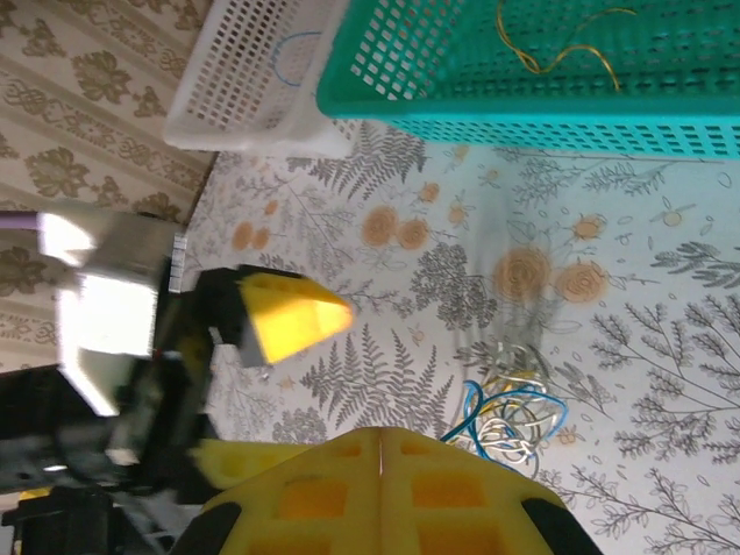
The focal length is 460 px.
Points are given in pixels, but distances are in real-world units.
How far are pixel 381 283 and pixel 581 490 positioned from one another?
21.6 cm

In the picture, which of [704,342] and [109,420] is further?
[704,342]

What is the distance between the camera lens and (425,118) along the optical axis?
28.3 centimetres

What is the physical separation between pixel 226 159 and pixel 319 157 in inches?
8.56

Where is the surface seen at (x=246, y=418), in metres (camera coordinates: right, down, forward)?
(-0.125, 0.142, 0.458)

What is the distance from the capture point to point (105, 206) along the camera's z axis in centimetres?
64.3

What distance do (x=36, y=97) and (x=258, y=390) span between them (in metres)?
0.47

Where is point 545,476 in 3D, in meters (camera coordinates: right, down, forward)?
(0.107, 0.122, 0.275)

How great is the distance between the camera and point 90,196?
627mm

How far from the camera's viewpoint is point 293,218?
0.51 m

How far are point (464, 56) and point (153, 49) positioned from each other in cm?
46.9

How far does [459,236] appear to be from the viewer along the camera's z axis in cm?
36.4

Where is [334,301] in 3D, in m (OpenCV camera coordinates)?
(-0.020, 0.014, 0.258)

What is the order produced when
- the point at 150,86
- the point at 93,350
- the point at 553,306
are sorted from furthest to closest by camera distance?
1. the point at 150,86
2. the point at 553,306
3. the point at 93,350

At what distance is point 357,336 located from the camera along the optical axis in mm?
399

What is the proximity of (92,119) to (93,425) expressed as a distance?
564 millimetres

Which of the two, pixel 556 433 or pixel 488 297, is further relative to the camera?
pixel 488 297

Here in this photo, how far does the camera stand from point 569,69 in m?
0.34

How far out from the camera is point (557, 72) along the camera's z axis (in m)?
0.34

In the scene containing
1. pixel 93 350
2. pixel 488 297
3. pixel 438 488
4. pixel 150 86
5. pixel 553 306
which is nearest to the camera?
pixel 438 488

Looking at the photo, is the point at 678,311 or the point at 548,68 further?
the point at 548,68

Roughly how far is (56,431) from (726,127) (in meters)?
0.33

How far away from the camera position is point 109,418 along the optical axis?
186mm
